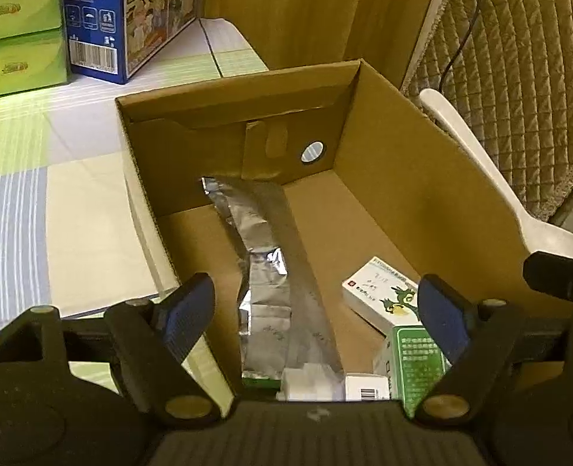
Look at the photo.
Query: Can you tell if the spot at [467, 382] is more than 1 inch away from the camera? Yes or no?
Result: yes
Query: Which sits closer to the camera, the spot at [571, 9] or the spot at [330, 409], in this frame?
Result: the spot at [330, 409]
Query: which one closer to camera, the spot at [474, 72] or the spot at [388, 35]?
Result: the spot at [474, 72]
